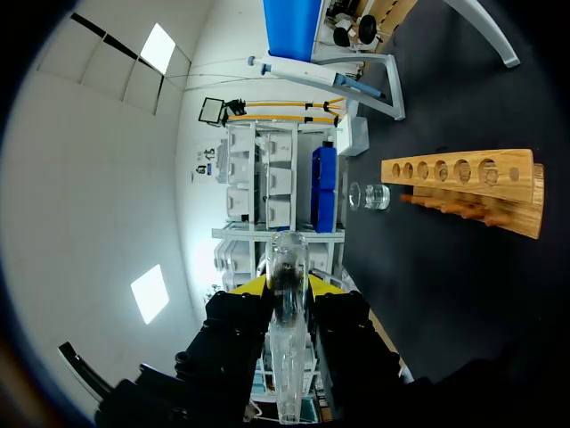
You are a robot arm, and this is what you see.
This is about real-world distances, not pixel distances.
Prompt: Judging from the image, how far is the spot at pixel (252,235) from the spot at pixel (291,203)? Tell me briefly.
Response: roughly 0.5 m

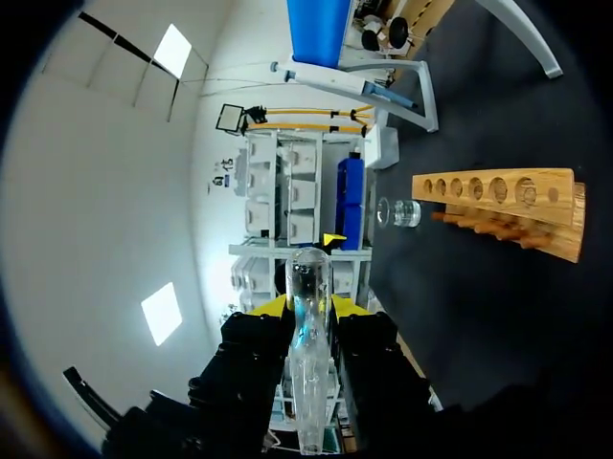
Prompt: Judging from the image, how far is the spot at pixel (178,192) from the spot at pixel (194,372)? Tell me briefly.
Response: roughly 2.7 m

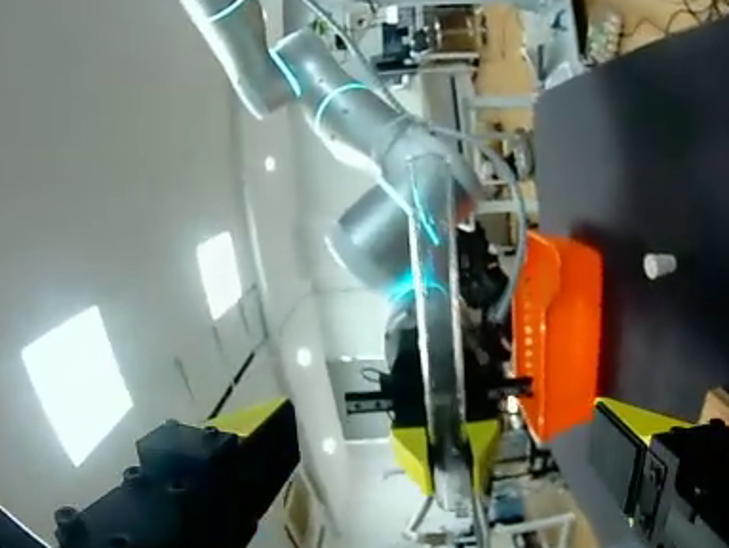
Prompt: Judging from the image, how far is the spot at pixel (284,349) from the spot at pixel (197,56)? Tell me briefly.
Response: roughly 3.1 m

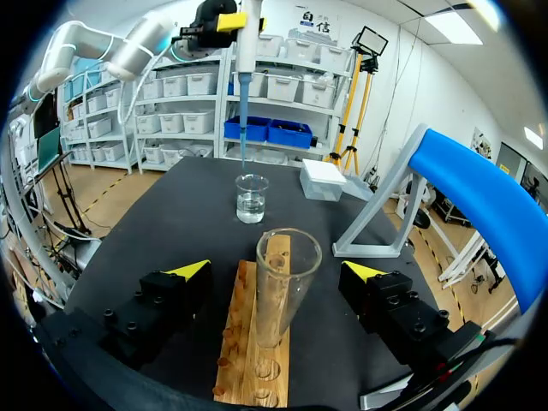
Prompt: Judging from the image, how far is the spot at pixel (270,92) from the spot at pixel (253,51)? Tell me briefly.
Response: roughly 1.5 m

